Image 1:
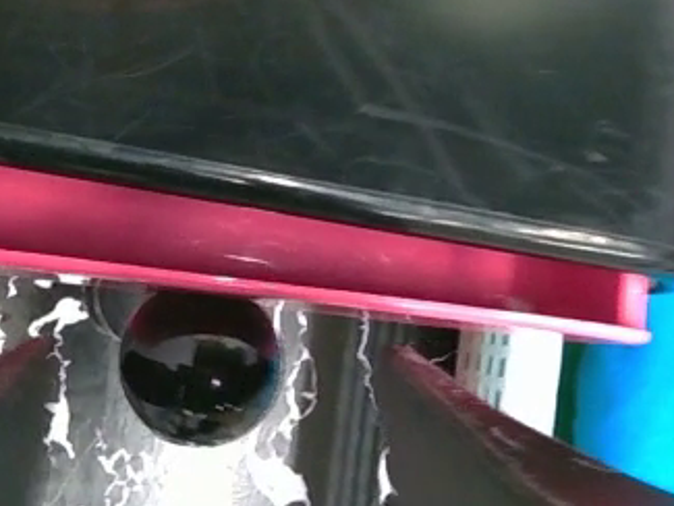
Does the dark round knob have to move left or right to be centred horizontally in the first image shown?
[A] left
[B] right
[B]
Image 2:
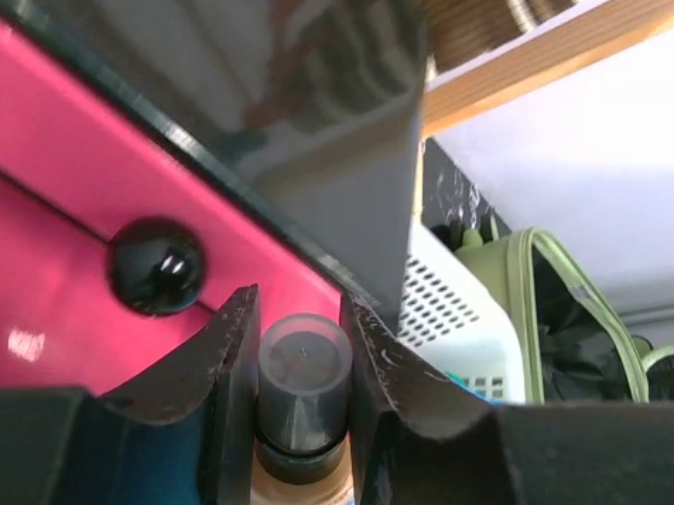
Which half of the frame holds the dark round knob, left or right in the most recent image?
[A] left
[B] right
[A]
